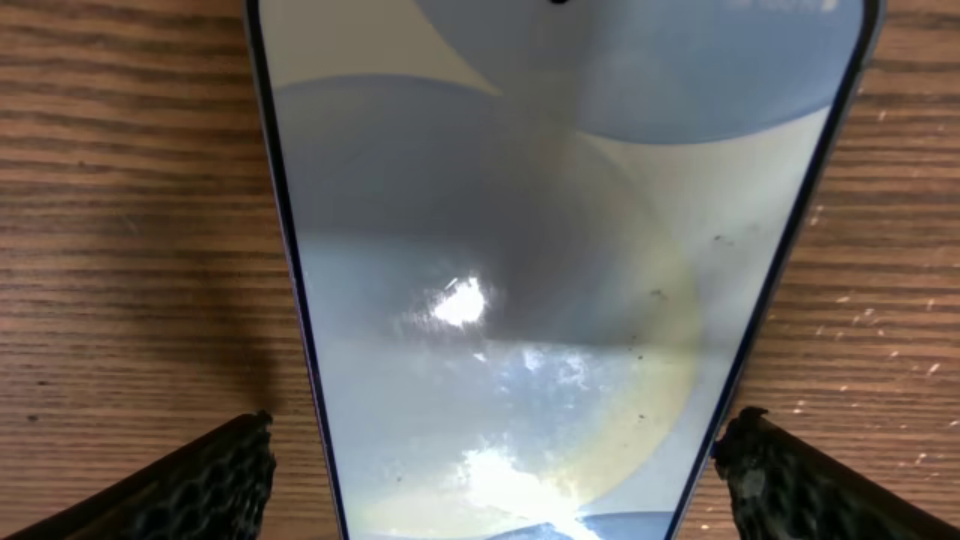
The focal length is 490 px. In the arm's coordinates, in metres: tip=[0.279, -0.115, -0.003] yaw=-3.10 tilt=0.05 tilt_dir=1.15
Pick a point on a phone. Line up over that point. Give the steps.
Phone: at (548, 156)
Where the gripper would land: (476, 437)
Gap right in the picture ≈ 0.010 m
Gap up in the picture ≈ 0.057 m
Picture right, in the arm's axes = (cos(yaw), sin(yaw)) = (cos(-3.10), sin(-3.10)) = (-0.999, -0.042)
Picture up, in the arm's axes = (-sin(yaw), cos(yaw)) = (0.042, -0.999)
Move = gap right · picture right + gap up · picture up = 0.010 · (-0.999, -0.042) + 0.057 · (0.042, -0.999) = (-0.008, -0.057) m
Target = tip + move = (0.279, -0.115) + (-0.008, -0.057) = (0.271, -0.172) m
Length of the move = √((-0.008)² + (-0.057)²) = 0.058 m
Lined up before moving (within 0.02 m)? 0.058 ≥ 0.02, so no
